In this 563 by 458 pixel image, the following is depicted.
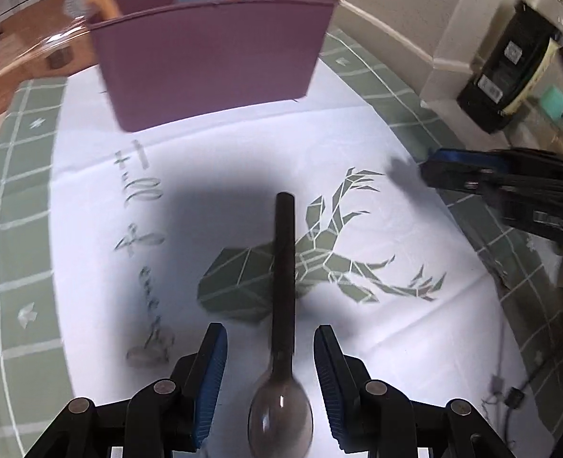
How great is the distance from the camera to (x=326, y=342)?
0.101m

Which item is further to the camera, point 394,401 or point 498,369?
point 498,369

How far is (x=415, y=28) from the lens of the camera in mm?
267

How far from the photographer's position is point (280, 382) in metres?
0.134

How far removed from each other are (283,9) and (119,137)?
16.3cm

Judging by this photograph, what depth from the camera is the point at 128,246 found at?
0.541 ft

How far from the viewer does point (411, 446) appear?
49 mm

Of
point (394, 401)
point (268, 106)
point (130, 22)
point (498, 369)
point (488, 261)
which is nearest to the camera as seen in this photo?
point (394, 401)

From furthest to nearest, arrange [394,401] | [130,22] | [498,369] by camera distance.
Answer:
1. [498,369]
2. [130,22]
3. [394,401]

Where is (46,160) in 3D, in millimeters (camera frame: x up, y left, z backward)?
(64, 196, -183)

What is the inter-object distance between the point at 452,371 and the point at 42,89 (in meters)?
0.466

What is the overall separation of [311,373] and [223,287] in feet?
0.228

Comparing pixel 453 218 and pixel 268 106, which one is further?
pixel 268 106

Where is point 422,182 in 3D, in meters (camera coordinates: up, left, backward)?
(0.042, -0.122, -0.231)

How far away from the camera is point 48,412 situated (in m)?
0.100

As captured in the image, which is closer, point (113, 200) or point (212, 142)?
point (113, 200)

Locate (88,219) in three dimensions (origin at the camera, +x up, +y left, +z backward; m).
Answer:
(0.009, 0.131, -0.168)

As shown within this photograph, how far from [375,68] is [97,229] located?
1.124ft

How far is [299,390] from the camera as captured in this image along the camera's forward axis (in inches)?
5.26

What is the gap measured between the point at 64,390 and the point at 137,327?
6.3 centimetres

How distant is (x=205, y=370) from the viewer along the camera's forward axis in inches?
3.19

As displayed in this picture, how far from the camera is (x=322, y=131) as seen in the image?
241mm

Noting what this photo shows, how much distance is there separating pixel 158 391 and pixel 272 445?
81 millimetres
